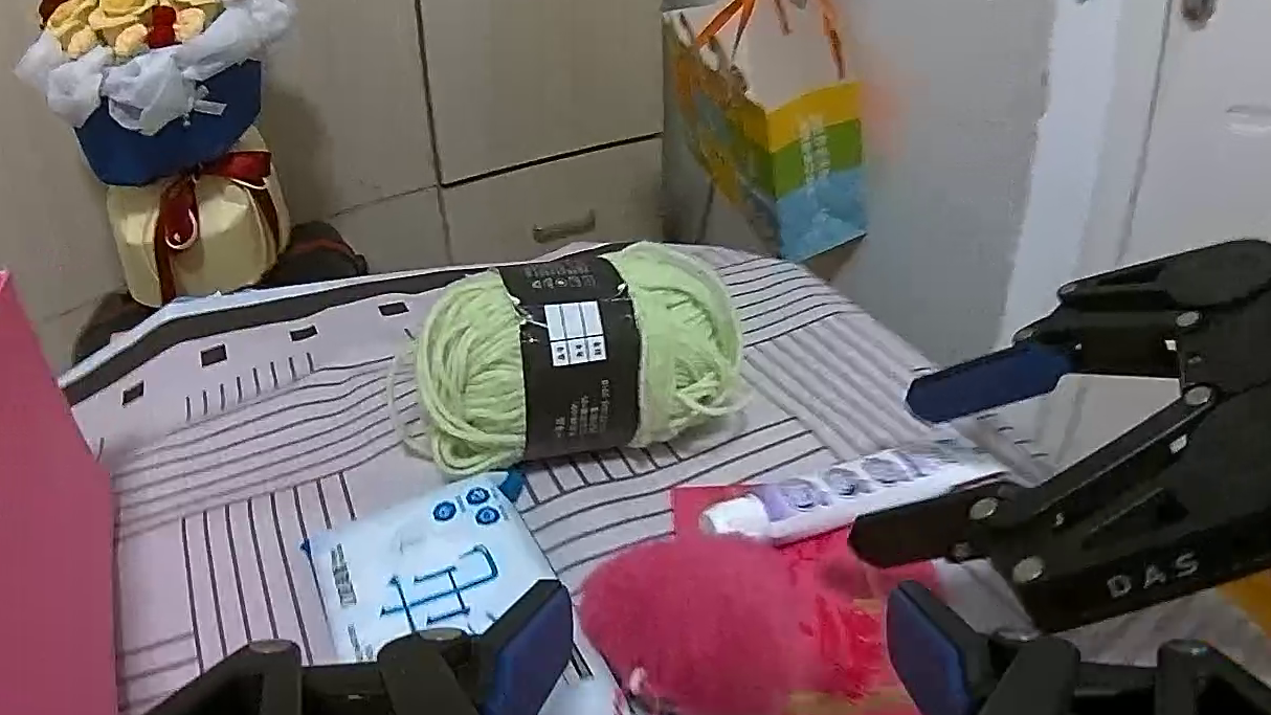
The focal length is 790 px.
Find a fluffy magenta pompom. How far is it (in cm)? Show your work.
Pixel: (692, 610)
Endpoints: (610, 664), (801, 607)
Span in the image = sqrt((801 - 610)^2 + (664 - 607)^2) = 199 px
Real span: about 5.4 cm
Depth = focal length * real span / span in the image = 790 * 5.4 / 199 = 21.4 cm
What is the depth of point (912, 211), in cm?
72.4
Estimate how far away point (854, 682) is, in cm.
22.5
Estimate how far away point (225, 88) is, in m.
0.55
